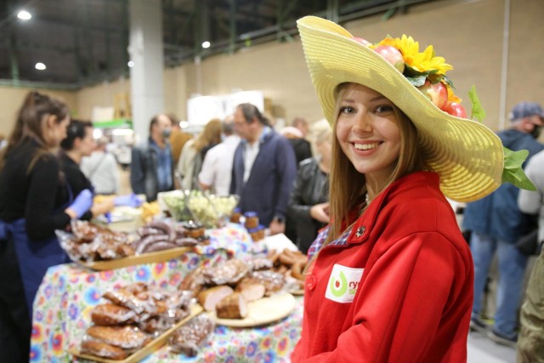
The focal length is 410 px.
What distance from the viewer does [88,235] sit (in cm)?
207

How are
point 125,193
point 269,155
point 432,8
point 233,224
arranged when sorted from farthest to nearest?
point 125,193, point 432,8, point 269,155, point 233,224

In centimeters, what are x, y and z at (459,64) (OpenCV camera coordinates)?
(255, -160, 564)

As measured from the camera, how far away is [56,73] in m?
16.8

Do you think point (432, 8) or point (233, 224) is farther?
point (432, 8)

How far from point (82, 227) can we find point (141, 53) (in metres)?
7.52

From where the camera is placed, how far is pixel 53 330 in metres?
1.94

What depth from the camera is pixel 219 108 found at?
9117mm

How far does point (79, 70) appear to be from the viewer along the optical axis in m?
16.2

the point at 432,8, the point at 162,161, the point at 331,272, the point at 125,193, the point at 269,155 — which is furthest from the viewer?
the point at 125,193

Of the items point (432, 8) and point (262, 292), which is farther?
point (432, 8)

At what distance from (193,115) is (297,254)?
26.3 ft

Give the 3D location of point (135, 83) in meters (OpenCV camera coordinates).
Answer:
(-2.98, -2.14, 9.05)

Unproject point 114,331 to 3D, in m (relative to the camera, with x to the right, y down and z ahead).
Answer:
(-0.59, 0.56, 1.54)

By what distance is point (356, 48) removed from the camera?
885 millimetres

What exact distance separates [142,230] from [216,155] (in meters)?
1.91

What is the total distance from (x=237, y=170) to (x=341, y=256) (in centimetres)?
284

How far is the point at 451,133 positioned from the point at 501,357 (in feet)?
9.93

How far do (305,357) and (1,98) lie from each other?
54.3 feet

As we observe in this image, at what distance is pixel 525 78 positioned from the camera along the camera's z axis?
5023 millimetres

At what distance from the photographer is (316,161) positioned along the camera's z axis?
3.00 m

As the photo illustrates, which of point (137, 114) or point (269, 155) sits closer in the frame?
point (269, 155)

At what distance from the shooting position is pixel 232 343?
1.63 meters
